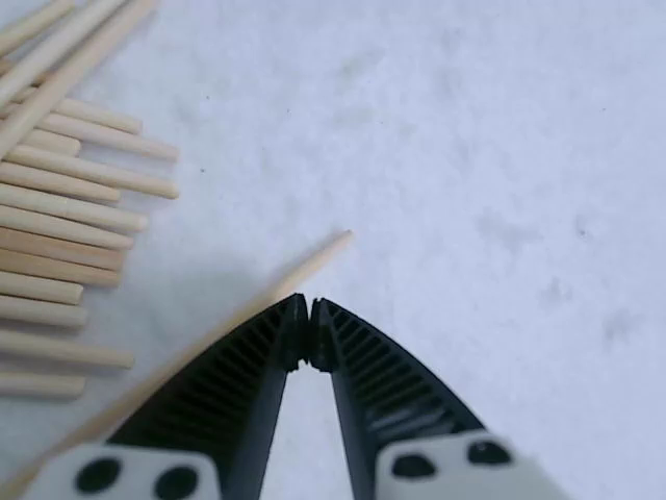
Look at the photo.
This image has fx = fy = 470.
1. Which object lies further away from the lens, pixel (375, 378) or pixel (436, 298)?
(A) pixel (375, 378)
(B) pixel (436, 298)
(B) pixel (436, 298)
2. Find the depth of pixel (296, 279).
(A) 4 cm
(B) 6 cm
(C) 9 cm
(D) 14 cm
(D) 14 cm
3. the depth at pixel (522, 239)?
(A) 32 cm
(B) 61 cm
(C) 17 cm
(C) 17 cm
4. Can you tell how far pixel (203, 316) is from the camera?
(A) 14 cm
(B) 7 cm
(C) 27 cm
(A) 14 cm
